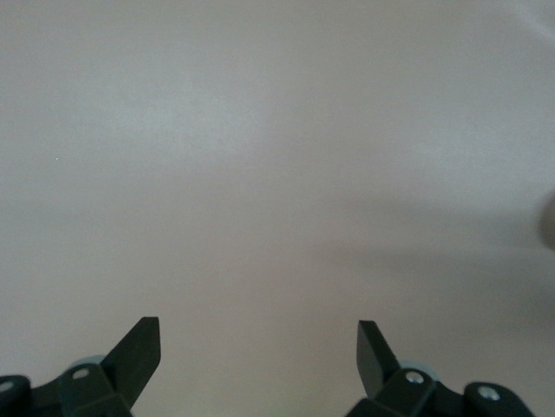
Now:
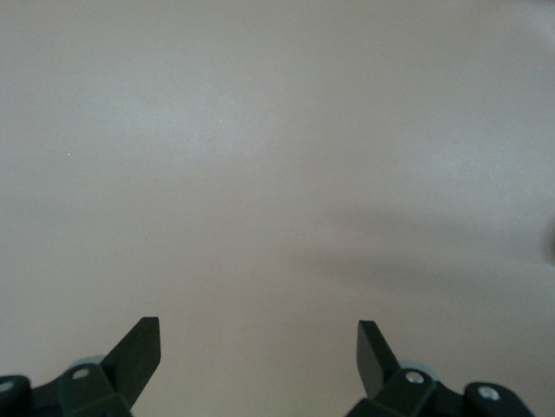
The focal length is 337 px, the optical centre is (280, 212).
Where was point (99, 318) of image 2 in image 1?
[95, 318]
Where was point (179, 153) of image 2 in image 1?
[164, 153]
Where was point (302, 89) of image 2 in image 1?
[282, 84]
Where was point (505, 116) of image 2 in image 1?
[486, 103]
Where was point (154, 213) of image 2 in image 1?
[144, 213]
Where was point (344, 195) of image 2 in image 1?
[329, 188]
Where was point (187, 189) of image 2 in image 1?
[175, 189]
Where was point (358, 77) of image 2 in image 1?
[338, 70]
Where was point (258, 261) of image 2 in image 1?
[248, 256]
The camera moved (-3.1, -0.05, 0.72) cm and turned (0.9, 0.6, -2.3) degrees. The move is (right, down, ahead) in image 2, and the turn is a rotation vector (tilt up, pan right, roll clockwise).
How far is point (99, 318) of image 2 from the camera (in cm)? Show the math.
Match in image 1: (95, 318)
Lens distortion: small
With the camera's turn undone = (95, 318) rotated by (-0.9, -0.6, 2.3) degrees = (85, 317)
Shift in x = 85 - 99 = -14 px
Pixels from centre = 85 - 280 = -195 px
Depth = (focal length * move right - pixels from centre * move ahead) / shift = (337 * (-3.1) - (-195) * 0.72) / (-14) = (-1044.7 - (-140.4)) / (-14) = -904.3 / (-14) = 64.6 cm
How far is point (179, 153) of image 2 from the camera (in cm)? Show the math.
Match in image 1: (164, 153)
Lens distortion: small
With the camera's turn undone = (164, 153) rotated by (-0.9, -0.6, 2.3) degrees = (163, 154)
Shift in x = 163 - 179 = -16 px
Pixels from centre = 163 - 280 = -117 px
Depth = (focal length * move right - pixels from centre * move ahead) / shift = (337 * (-3.1) - (-117) * 0.72) / (-16) = (-1044.7 - (-84.24)) / (-16) = -960.46 / (-16) = 60.0 cm
